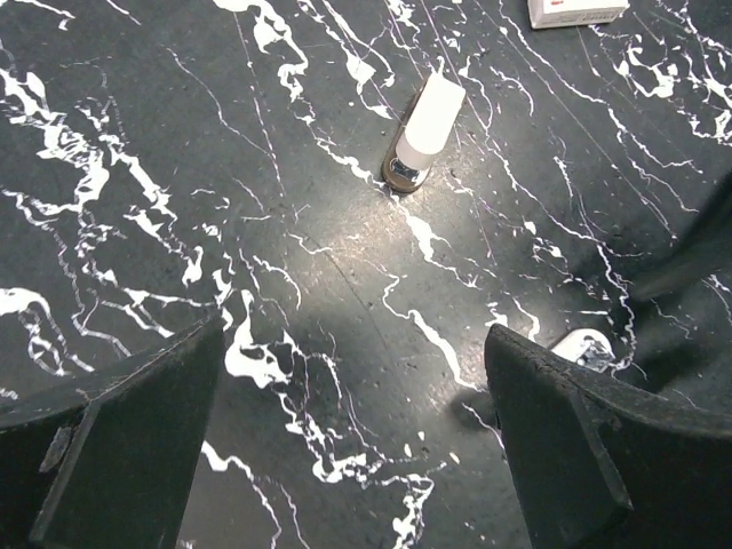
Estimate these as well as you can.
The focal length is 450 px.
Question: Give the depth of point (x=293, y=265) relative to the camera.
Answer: 0.265 metres

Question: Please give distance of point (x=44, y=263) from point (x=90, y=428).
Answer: 0.227 metres

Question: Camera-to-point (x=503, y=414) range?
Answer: 0.128 metres

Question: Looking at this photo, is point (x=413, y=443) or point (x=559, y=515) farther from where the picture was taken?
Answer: point (x=413, y=443)

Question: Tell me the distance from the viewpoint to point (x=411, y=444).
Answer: 0.263 metres

